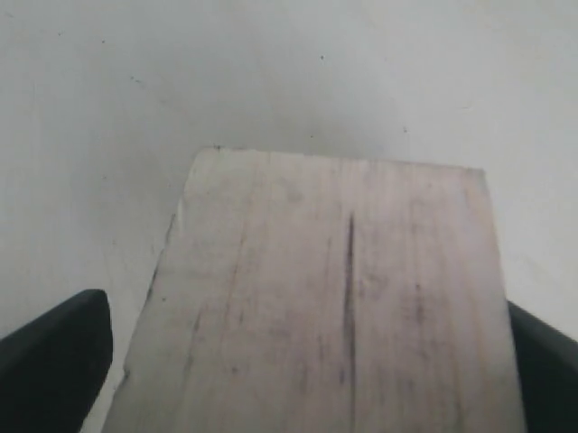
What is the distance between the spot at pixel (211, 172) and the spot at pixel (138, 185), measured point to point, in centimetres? It's about 10.3 cm.
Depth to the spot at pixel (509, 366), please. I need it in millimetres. Maybe 89 mm.
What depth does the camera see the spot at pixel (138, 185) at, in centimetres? Close to 20.8 cm.
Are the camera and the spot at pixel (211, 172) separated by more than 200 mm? Nope.
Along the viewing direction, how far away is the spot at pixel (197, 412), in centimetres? Its depth is about 8.6 cm.
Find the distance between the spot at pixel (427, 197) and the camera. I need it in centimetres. It's 11.2 cm away.
